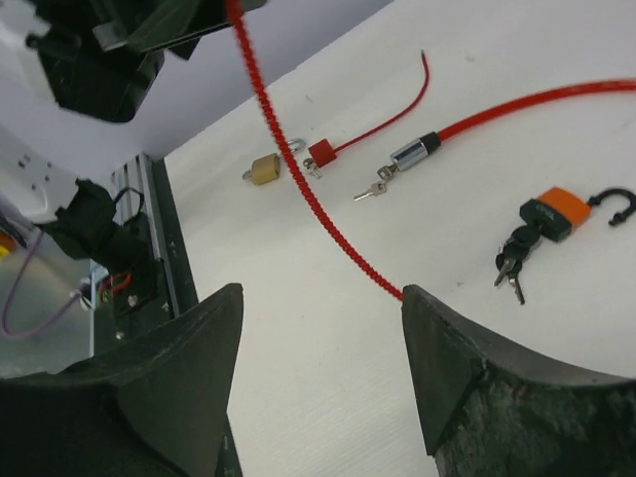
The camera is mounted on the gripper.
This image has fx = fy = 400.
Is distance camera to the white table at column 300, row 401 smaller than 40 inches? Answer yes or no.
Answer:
yes
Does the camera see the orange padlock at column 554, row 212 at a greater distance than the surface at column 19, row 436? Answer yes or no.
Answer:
yes
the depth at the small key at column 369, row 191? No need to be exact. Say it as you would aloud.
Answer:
twenty inches
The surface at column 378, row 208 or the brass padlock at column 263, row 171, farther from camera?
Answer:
the brass padlock at column 263, row 171
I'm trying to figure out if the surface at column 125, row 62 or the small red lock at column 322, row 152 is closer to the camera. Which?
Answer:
the surface at column 125, row 62
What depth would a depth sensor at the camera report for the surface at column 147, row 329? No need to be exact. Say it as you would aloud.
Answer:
twenty-one inches
